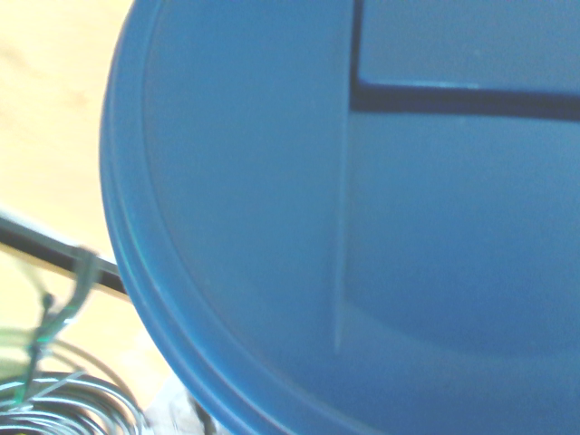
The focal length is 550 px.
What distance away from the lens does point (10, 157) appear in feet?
1.178

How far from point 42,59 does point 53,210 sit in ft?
0.343

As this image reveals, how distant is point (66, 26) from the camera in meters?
0.327

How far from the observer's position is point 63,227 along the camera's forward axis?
39.1cm

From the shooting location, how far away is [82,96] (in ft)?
1.145

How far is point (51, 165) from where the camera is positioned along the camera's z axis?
0.367 metres

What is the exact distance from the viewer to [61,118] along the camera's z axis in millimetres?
354

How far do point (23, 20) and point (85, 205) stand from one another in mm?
125

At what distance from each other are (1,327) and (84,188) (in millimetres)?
231

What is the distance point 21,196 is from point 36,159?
2.9cm

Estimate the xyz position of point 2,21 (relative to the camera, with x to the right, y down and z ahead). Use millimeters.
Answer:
(-166, -110, 319)

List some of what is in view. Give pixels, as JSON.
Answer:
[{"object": "blue lid", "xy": [344, 218]}]

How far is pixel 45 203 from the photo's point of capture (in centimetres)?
38.0

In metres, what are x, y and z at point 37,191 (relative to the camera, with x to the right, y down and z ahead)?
(-0.171, -0.014, 0.374)

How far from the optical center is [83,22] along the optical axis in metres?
0.328
